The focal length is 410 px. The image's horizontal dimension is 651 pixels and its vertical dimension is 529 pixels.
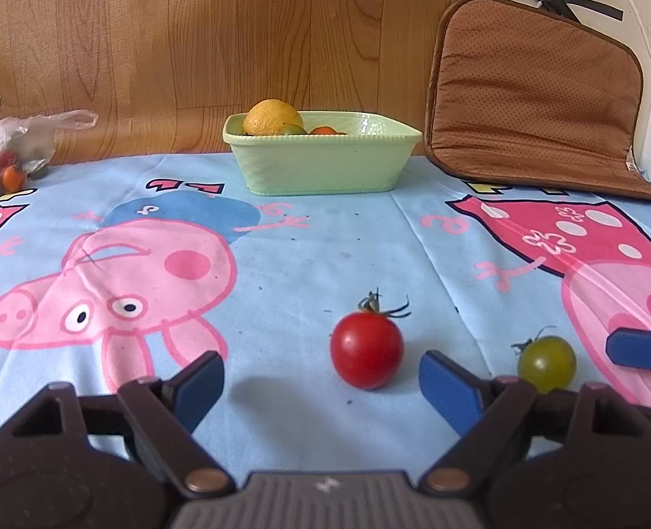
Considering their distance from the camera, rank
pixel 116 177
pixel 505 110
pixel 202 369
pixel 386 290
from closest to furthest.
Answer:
pixel 202 369, pixel 386 290, pixel 116 177, pixel 505 110

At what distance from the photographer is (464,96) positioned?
0.478 meters

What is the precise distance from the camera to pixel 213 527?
0.049m

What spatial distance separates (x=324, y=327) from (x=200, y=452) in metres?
0.127

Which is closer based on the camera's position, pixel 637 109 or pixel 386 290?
pixel 386 290

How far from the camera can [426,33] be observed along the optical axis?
0.451m

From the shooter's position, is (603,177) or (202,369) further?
(603,177)

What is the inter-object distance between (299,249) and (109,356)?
13.3 cm

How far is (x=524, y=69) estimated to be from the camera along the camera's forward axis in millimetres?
455

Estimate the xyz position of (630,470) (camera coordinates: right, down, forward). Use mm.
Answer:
(54, 36, 50)

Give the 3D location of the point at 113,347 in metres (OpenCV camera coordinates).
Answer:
(-0.099, 0.039, 0.169)

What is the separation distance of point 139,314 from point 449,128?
1.465 ft

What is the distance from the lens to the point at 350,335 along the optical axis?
15.2cm

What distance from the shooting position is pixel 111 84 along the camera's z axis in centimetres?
45.3

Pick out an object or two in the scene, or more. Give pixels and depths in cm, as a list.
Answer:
- pale green bowl [323,160]: 31.7 cm
- wooden board [202,13]: 41.2 cm
- green tomato [546,362]: 14.7 cm
- brown cushion [535,101]: 48.1 cm
- red tomato [365,350]: 14.9 cm

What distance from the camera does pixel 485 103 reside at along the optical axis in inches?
18.95

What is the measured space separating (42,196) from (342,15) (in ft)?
1.304

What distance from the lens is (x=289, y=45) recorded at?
451 millimetres
